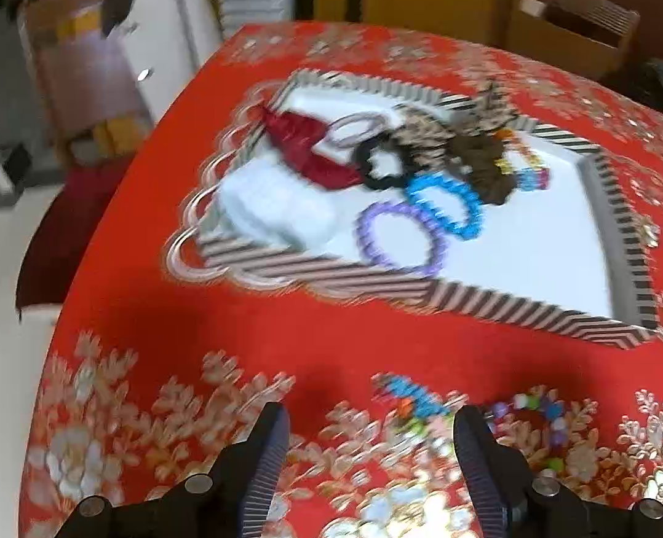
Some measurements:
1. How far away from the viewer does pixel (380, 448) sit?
About 19.0 centimeters from the camera.
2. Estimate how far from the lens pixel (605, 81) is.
About 77.2 centimeters.
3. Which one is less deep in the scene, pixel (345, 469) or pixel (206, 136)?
It looks like pixel (345, 469) is nearer.
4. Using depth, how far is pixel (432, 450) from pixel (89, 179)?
Looks like 93.6 centimeters.
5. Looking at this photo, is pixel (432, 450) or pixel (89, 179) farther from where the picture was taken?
Pixel (89, 179), I'd say.
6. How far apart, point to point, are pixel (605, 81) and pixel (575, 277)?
Roughly 94.8 centimeters.
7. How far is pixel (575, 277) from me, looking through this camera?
It's 25.8 centimeters away.
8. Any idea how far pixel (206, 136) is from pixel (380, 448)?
Just about 31.0 centimeters.
